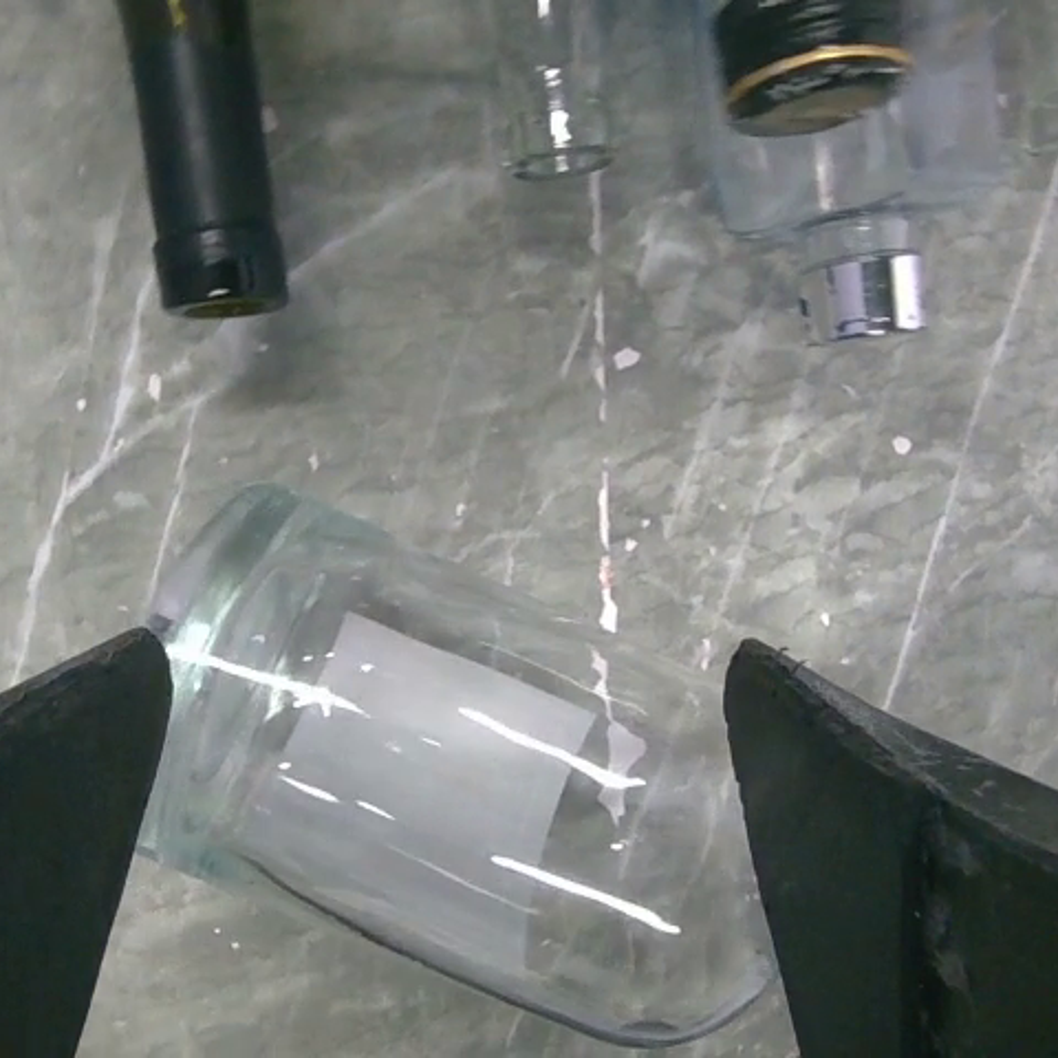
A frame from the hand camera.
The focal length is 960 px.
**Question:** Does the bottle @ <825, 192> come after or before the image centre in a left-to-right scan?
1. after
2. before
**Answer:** 1.

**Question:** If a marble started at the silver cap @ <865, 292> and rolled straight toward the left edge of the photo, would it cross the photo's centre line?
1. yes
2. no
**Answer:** 1.

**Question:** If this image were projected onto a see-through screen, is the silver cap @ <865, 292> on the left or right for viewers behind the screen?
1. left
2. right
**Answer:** 1.

